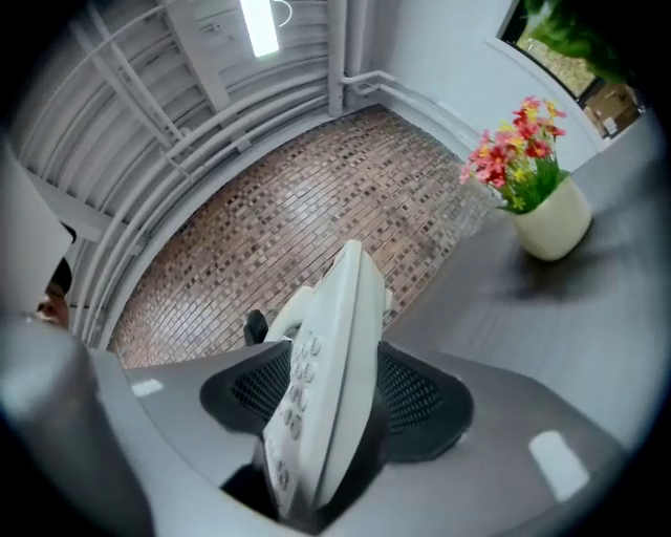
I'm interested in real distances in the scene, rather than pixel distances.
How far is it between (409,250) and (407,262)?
0.10 meters

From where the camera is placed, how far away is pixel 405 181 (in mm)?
1290

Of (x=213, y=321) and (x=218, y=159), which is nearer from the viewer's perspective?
(x=213, y=321)

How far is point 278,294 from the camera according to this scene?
1.09m

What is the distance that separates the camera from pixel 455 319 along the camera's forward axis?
0.26 metres

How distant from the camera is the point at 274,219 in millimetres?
1212

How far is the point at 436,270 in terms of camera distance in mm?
1126

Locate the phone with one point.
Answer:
[337, 357]

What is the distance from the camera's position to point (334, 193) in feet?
4.13

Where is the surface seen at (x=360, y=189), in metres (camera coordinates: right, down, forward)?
(0.214, -0.652, 1.268)

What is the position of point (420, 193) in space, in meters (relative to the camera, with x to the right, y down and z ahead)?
(0.779, -0.656, 1.266)

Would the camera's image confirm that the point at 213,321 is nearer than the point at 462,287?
No

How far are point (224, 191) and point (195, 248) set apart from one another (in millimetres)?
606

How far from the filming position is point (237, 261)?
1140mm

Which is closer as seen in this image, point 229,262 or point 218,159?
point 229,262

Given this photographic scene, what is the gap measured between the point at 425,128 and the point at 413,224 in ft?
4.99

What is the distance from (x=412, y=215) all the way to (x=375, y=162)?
63.9cm

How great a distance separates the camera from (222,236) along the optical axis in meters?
1.19
